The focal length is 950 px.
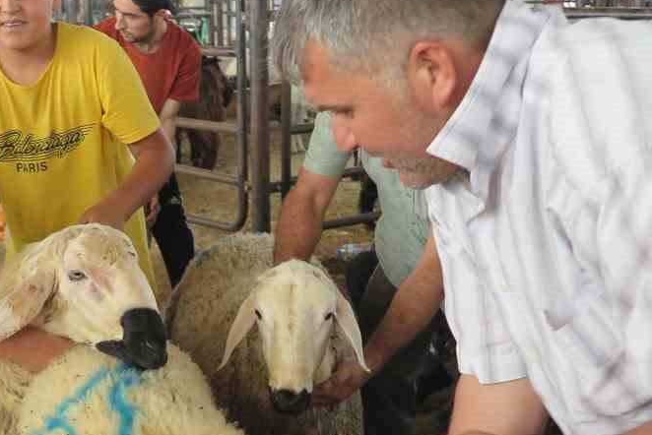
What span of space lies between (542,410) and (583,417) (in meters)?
0.25

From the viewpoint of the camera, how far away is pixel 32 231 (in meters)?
2.74

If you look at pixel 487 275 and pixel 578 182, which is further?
pixel 487 275

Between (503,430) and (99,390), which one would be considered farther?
(99,390)

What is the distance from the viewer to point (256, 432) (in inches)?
109

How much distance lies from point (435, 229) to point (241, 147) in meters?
4.13

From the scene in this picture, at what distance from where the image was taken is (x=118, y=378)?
2.07 metres

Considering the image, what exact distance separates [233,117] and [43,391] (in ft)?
27.7

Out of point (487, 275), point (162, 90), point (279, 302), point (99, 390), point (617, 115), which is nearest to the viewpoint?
point (617, 115)

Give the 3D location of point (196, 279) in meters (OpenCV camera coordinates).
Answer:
(-0.44, 0.21, 3.21)

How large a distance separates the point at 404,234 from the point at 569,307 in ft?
5.69

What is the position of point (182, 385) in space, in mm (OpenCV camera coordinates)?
(-330, 389, 2159)

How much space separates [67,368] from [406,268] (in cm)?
120

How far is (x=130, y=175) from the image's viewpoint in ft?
8.89

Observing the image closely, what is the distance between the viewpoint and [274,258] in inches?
121

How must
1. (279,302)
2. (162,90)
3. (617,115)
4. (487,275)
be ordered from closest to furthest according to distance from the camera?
1. (617,115)
2. (487,275)
3. (279,302)
4. (162,90)

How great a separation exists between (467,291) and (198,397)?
0.92 metres

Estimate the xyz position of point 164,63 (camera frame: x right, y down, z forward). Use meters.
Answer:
(-0.79, -0.75, 4.66)

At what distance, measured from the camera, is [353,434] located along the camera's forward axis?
286cm

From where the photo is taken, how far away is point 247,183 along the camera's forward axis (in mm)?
5605

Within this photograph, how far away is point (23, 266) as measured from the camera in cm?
222

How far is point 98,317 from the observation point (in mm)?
2113

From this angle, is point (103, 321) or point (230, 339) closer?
point (103, 321)
